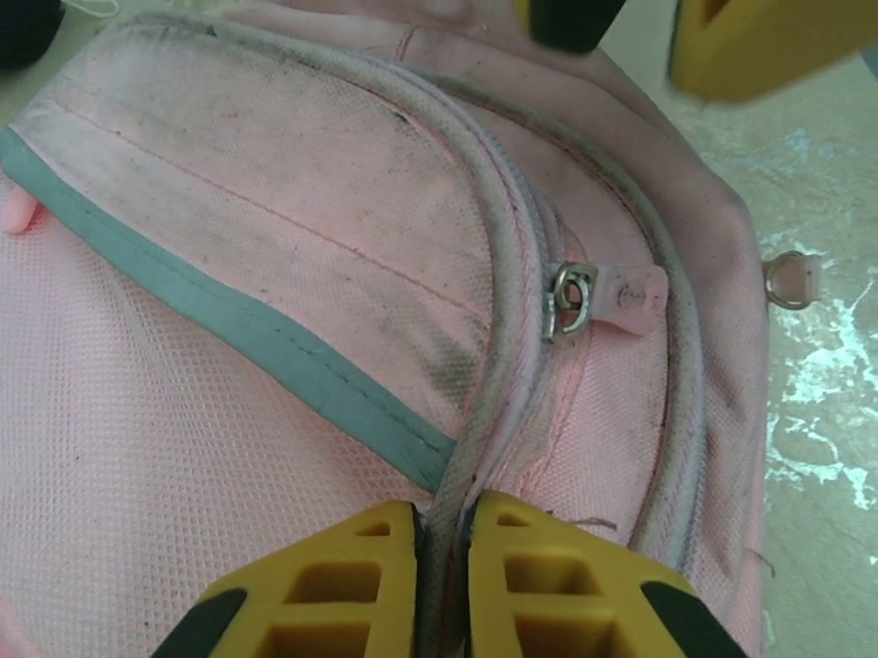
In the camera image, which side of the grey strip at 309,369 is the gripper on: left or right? right
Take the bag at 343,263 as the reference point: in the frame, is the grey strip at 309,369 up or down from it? down
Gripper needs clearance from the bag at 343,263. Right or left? right
